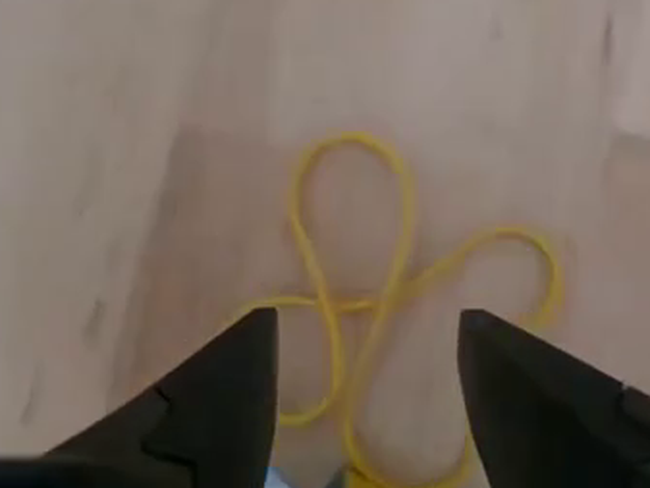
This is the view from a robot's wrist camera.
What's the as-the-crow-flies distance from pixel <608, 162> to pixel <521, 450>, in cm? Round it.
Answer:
~8 cm
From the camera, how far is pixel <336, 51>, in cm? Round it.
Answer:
~13 cm
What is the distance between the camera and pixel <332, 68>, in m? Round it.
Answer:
~0.13 m
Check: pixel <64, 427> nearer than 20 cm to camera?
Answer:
yes
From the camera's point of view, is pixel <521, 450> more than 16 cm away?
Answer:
no
